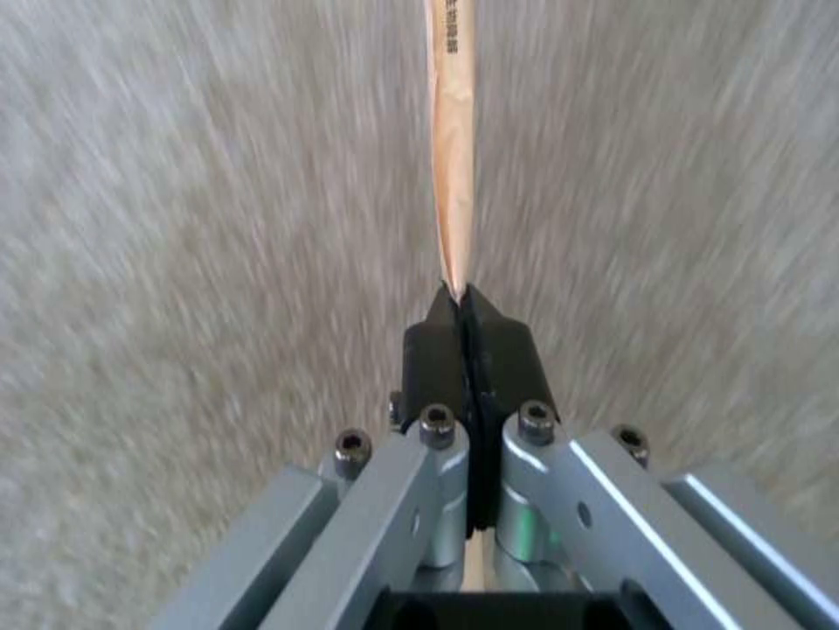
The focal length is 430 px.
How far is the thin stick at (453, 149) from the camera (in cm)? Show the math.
Physical size ≈ 1.5 cm
Edges: (431, 150), (474, 149)
Size in pixels = √((474 − 431)² + (150 − 149)²) = 43 px
Distance = focal length × physical size / size in pixels = 430 × 1.5 / 43 = 15.0 cm
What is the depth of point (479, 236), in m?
0.152
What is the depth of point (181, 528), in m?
0.149
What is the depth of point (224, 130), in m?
0.163
